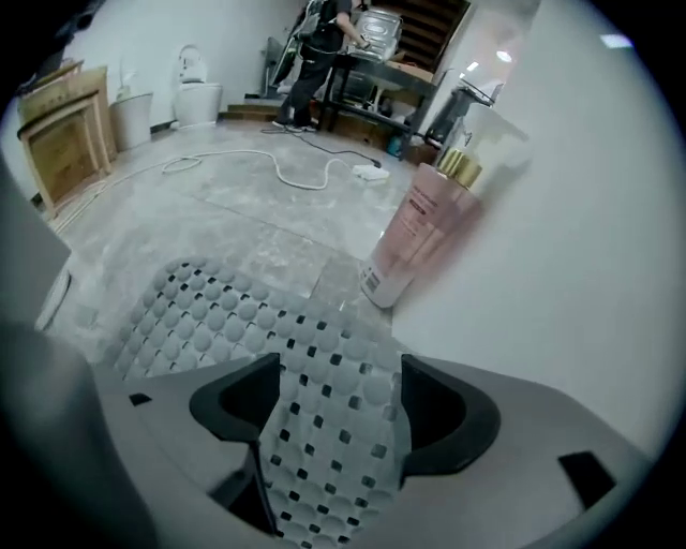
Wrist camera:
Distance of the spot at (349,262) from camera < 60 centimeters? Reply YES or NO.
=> YES
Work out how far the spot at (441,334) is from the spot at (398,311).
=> 9.4 centimeters
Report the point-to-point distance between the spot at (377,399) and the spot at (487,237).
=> 16.6 centimeters
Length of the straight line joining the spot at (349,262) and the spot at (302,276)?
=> 8.8 centimeters
